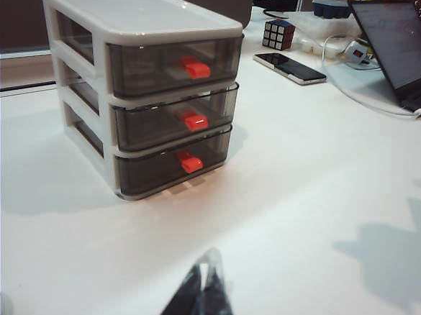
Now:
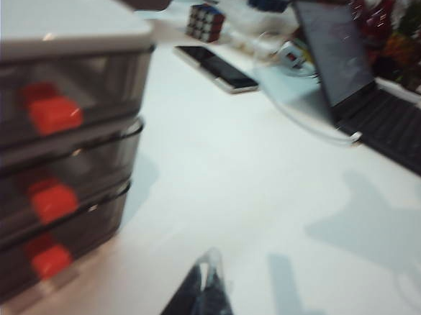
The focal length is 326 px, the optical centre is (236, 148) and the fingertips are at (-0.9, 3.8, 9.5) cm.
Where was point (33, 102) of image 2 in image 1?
[186, 64]
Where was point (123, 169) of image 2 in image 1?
[227, 117]
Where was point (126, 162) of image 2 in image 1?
[229, 114]
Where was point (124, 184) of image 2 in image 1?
[228, 126]
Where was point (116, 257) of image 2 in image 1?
[225, 175]
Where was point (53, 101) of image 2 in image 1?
[196, 63]
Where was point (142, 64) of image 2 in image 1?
[237, 47]
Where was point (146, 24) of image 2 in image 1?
[239, 23]
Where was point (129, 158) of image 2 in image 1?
[231, 109]
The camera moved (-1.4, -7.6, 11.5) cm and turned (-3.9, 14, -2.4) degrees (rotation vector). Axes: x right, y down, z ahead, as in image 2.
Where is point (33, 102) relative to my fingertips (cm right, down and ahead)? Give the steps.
Same point in image 1: (186, 64)
Lens distortion: small
With the camera's turn undone = (186, 64) rotated by (3.9, -14, 2.4) degrees = (102, 29)
Shift in y = 29 - 102 = -73 px
Pixels from centre = 29 - 148 = -119 px
Depth = (focal length × move down - pixels from centre × move ahead) / shift = (326 × (-7.6) - (-119) × 11.5) / (-73) = (-2477.6 - (-1368.5)) / (-73) = -1109.1 / (-73) = 15.2 cm
Right of the camera = (x - centre x) × depth / focal length = (33 - 236) × 15.2 / 326 = -9.5 cm
Down from the camera = (y - centre y) × depth / focal length = (102 - 148) × 15.2 / 326 = -2.1 cm
Offset = (right, down, depth) - fingertips = (-9.5, -2.1, 15.2) - (-0.9, 3.8, 9.5) = (-8.6, -5.9, 5.7) cm
Would the fingertips close on that exact spot? no
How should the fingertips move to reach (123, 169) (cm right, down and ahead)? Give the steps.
Same point in image 1: (227, 117)
Lens distortion: small
With the camera's turn undone = (227, 117) rotated by (3.9, -14, 2.4) degrees = (147, 91)
Shift in y = 91 - 169 = -78 px
Pixels from centre = 91 - 148 = -57 px
Depth = (focal length × move down - pixels from centre × move ahead) / shift = (326 × (-7.6) - (-57) × 11.5) / (-78) = (-2477.6 - (-655.5)) / (-78) = -1822.1 / (-78) = 23.4 cm
Right of the camera = (x - centre x) × depth / focal length = (123 - 236) × 23.4 / 326 = -8.1 cm
Down from the camera = (y - centre y) × depth / focal length = (169 - 148) × 23.4 / 326 = 1.5 cm
Offset = (right, down, depth) - fingertips = (-8.1, 1.5, 23.4) - (-0.9, 3.8, 9.5) = (-7.2, -2.3, 13.9) cm
Would the fingertips close on that exact spot? no
